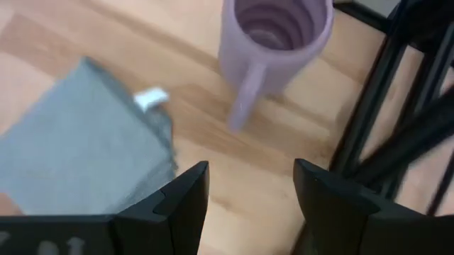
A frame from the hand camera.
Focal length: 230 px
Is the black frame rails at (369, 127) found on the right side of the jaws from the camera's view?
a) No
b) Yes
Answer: b
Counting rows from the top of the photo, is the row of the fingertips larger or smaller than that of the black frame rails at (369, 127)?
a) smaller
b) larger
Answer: b
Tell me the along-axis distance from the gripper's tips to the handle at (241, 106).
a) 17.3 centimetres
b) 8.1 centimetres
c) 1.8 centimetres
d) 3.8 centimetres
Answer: b
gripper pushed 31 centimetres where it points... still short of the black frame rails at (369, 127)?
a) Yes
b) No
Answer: b
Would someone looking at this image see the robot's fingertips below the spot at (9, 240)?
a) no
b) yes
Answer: a
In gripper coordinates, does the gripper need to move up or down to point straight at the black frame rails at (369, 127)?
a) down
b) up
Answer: a
